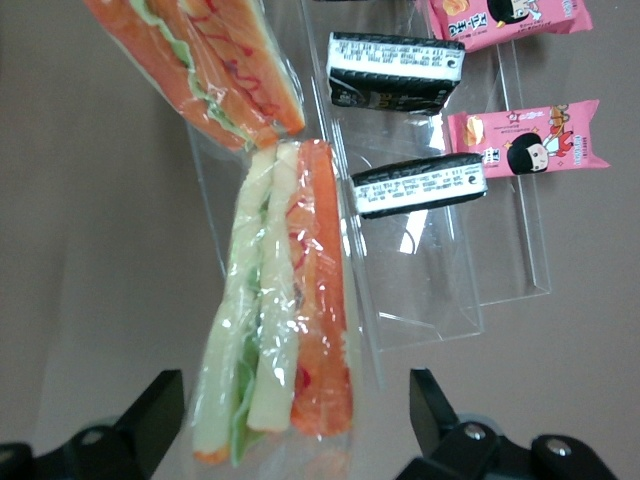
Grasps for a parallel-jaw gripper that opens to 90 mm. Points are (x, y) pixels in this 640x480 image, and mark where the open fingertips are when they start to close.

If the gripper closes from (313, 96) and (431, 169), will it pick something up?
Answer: No

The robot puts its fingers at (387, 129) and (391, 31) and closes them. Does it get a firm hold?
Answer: Yes

